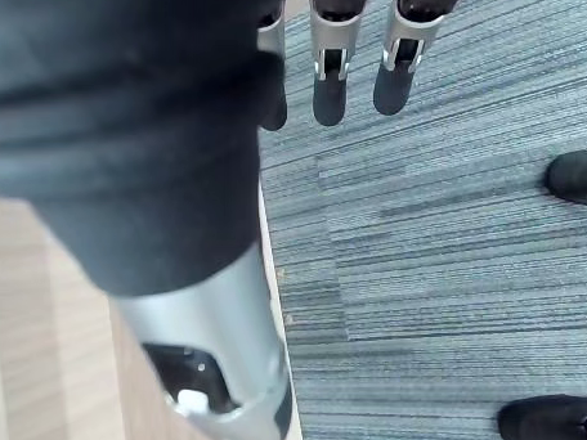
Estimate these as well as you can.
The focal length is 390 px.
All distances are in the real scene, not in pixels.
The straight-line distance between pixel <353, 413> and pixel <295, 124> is 506mm.
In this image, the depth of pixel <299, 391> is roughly 705mm.
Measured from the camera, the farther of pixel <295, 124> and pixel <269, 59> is pixel <295, 124>.
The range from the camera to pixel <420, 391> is 610mm.
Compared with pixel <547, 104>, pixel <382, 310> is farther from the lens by 107mm.
